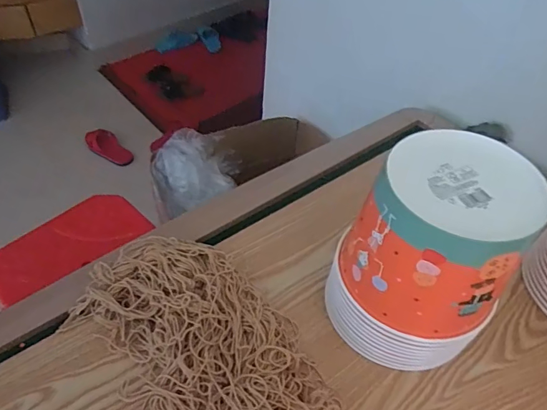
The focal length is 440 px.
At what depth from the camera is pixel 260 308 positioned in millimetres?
483

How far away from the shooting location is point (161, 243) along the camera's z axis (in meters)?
0.519

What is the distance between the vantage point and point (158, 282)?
0.471 m

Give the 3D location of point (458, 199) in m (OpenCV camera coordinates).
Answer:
(0.150, -0.003, 0.379)

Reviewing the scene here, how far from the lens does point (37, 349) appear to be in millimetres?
462

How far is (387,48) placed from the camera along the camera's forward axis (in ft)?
3.194

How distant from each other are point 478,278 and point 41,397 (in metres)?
0.433

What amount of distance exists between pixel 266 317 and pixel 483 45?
701mm

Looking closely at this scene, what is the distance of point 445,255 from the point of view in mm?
356

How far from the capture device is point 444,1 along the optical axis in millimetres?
874

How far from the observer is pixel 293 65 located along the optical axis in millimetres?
1081

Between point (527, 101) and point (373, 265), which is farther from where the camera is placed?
point (527, 101)

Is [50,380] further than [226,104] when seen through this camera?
No

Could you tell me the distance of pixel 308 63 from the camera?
105.9cm

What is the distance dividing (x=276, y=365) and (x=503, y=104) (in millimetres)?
726

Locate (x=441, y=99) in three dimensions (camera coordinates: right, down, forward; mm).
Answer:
(342, -215, 961)

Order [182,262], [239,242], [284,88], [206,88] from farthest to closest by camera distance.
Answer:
[206,88] → [284,88] → [239,242] → [182,262]

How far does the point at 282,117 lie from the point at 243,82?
1.343 meters

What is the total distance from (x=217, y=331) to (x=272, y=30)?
834mm

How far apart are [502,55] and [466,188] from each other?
0.602 metres

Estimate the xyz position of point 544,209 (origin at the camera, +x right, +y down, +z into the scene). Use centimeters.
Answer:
(21.1, 0.5, 36.8)

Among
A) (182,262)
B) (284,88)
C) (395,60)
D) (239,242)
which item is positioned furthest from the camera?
(284,88)

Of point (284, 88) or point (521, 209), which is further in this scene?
point (284, 88)
